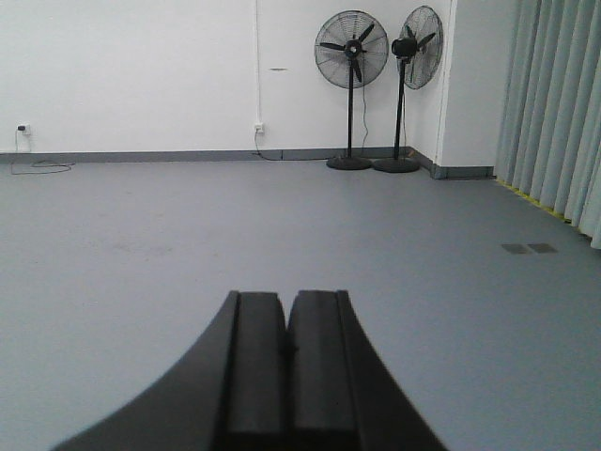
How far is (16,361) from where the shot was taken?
1.545 metres

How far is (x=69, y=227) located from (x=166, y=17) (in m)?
2.048

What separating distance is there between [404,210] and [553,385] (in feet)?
5.130

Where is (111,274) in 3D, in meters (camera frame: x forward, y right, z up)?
(2.118, -0.819, -0.314)

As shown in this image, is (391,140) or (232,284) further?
(391,140)

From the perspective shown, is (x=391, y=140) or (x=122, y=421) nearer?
(x=122, y=421)

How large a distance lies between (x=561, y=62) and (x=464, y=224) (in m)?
1.061

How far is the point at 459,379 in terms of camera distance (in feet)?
4.726

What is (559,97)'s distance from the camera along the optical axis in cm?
268.6

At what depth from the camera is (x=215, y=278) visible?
6.776 feet

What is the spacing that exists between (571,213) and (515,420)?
5.428 ft

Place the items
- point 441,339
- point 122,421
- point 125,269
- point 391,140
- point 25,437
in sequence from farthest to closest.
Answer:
point 391,140
point 125,269
point 441,339
point 25,437
point 122,421

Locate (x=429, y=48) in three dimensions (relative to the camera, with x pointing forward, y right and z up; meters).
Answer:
(3.577, 1.054, 1.204)

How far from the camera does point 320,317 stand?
0.360 feet

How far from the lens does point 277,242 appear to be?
2.439 metres

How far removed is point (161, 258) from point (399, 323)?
1178 mm

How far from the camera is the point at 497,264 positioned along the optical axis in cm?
218.0

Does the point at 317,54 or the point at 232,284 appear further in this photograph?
the point at 317,54

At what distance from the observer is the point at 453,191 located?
324.9 centimetres

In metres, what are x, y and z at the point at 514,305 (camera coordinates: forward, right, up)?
(1.839, 0.871, -0.392)

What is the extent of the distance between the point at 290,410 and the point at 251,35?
4.094 metres

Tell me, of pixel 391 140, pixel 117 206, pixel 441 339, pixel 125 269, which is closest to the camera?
pixel 441 339

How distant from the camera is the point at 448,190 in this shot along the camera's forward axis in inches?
128.04
